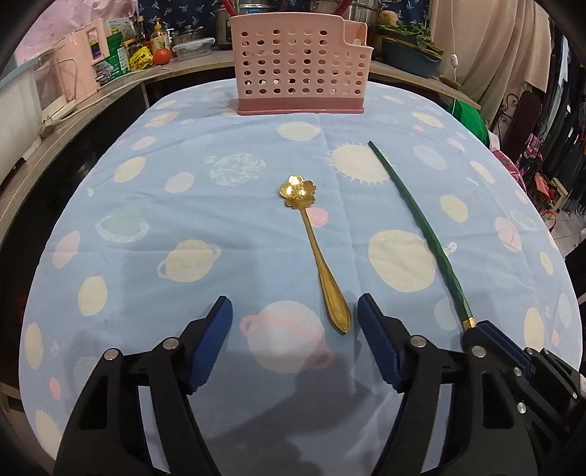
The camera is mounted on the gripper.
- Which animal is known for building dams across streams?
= Beavers are known for building dams across streams.
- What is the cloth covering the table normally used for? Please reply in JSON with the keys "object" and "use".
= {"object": "tablecloth", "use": "covering a table to protect or decorate it"}
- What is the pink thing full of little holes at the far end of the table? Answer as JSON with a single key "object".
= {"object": "a pink perforated container"}
- Please report the distance between the lens and the point at (x=300, y=69). Give it in mm. Number only.
= 227
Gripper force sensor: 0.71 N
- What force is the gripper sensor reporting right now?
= 0.71 N
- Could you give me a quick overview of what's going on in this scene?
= A black robotic gripper reaches over a table covered with a pale blue cloth patterned with planet-like spots. A gold-coloured utensil and a thin dark green stick lie on the table, with a pink perforated container at the far end. Behind it is a cluttered counter with bottles, pots and other household items.
- Taking depth into account, what's the distance between the tablecloth at (x=182, y=204) and the point at (x=300, y=69), in mm? Number only.
= 218
- How far away does the point at (x=314, y=252) sit from the point where this was shot, in mm? Number only.
= 145
